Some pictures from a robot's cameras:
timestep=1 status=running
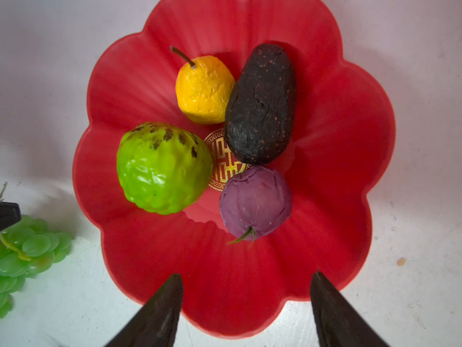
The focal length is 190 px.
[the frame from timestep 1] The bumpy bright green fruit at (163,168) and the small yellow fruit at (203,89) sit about 63 millimeters from each other.
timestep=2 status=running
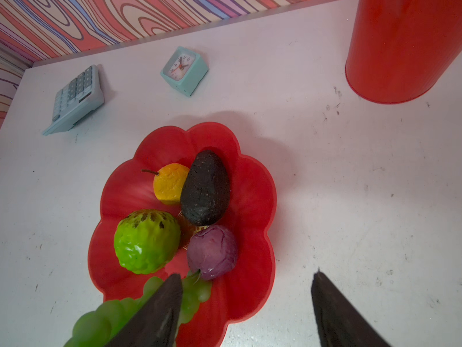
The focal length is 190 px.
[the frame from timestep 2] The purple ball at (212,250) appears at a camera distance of 204 millimeters.
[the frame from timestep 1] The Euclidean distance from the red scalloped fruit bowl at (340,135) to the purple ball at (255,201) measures 83 millimeters.
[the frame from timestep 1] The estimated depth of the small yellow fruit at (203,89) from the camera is 149 millimeters.
